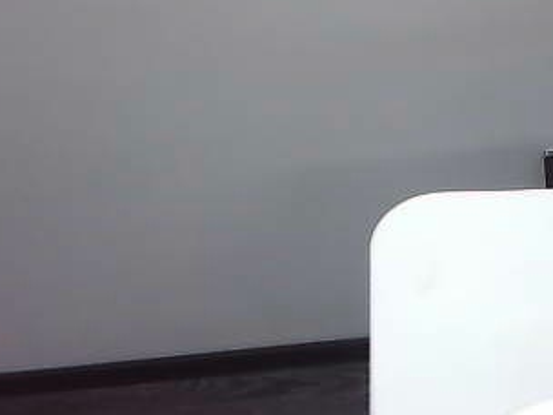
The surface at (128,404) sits 4.8 ft from the camera.
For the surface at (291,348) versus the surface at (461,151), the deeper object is the surface at (291,348).
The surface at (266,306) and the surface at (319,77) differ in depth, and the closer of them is the surface at (319,77).
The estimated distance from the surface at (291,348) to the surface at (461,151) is 1.6 ft.
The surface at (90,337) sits 4.5 ft from the camera.
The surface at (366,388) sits 4.4 ft from the camera.
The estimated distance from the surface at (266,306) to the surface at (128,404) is 1.1 ft.
